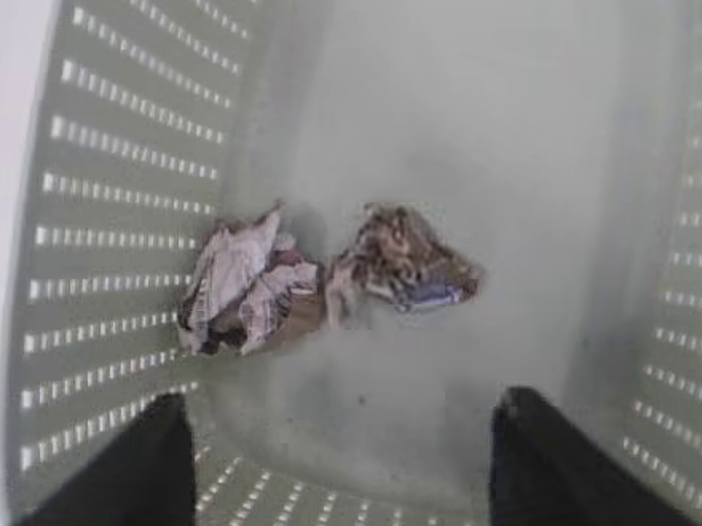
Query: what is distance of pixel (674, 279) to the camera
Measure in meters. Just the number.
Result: 0.215
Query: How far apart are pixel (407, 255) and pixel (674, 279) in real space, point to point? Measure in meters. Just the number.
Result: 0.073
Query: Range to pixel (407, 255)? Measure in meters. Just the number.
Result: 0.217
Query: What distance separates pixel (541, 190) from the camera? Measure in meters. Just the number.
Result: 0.230
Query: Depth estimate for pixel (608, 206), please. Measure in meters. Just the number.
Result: 0.227
